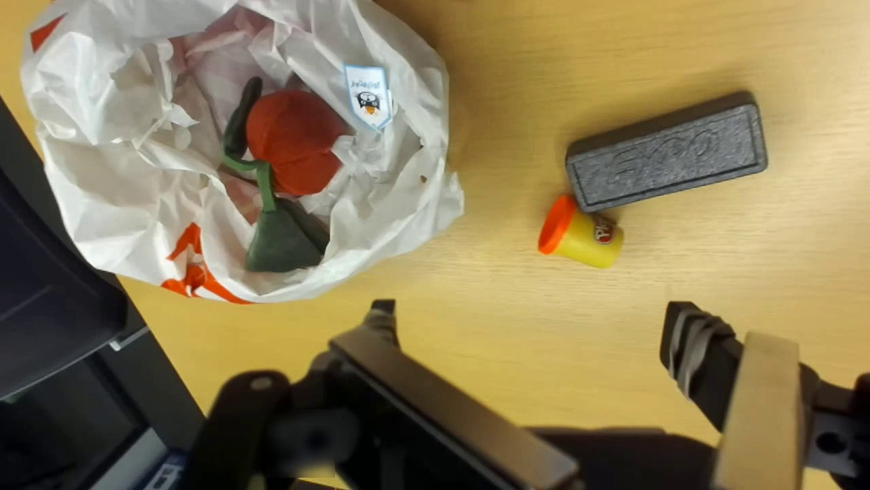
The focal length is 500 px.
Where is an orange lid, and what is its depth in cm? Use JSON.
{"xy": [557, 225], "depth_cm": 39.2}
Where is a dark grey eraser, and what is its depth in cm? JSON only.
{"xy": [669, 156], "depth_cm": 34.9}
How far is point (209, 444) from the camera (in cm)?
8.7
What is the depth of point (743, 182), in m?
0.374
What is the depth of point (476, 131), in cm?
42.3
